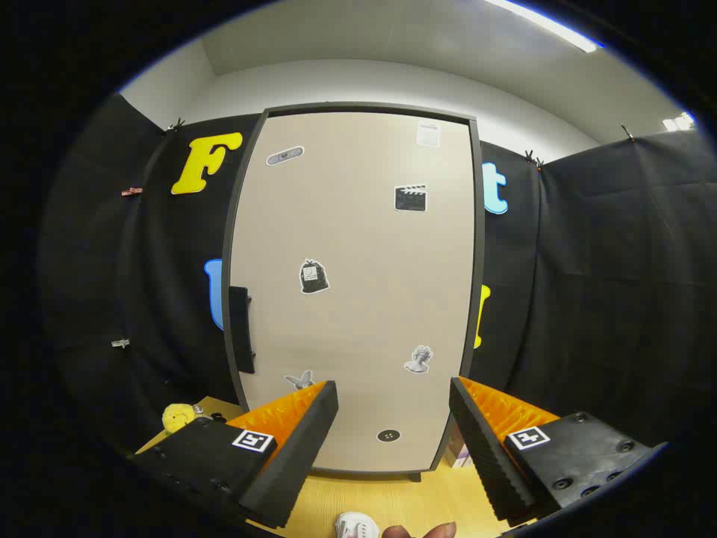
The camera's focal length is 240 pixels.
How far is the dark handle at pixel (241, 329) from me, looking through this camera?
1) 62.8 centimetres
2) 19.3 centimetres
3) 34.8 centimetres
3
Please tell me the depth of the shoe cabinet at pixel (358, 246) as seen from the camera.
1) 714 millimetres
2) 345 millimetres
2
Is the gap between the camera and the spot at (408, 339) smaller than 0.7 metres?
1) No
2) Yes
2
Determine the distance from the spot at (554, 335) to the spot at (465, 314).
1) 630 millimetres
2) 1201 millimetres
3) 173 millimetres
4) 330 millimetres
1
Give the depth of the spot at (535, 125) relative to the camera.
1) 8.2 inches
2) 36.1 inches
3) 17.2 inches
2
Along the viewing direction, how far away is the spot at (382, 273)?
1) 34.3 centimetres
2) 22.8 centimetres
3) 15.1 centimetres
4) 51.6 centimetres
1
